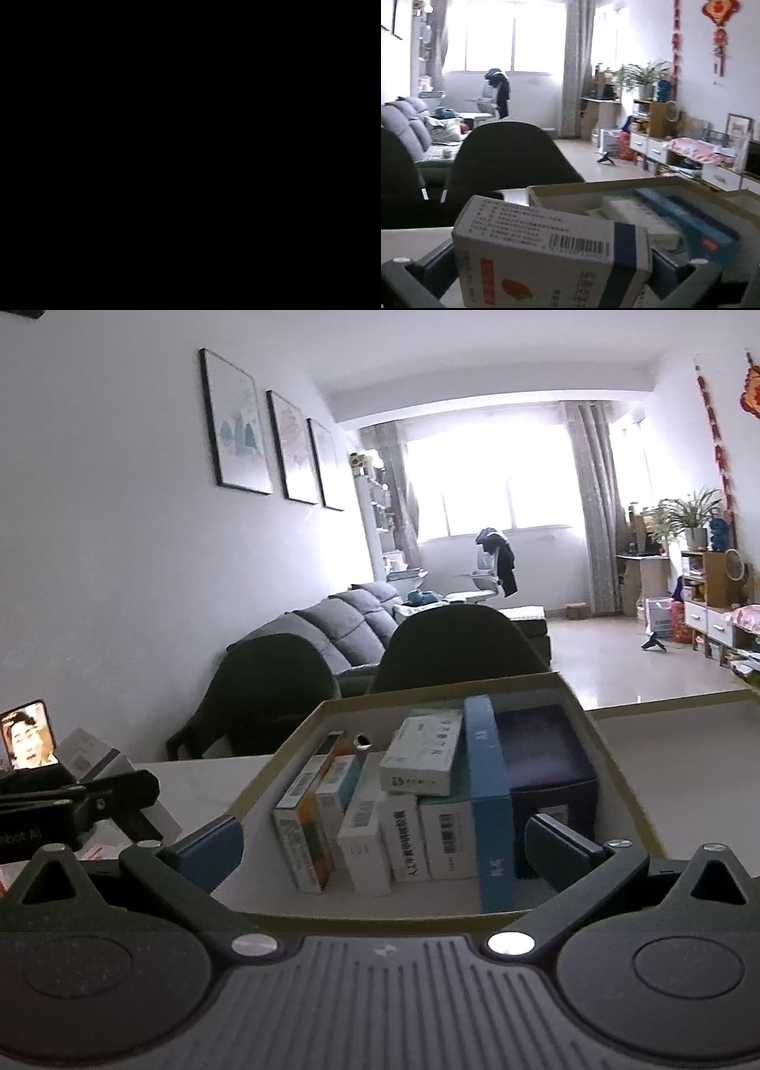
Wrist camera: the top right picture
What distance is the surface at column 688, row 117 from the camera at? about 3.16 m
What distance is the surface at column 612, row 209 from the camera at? about 0.37 m
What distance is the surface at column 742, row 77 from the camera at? about 2.45 m
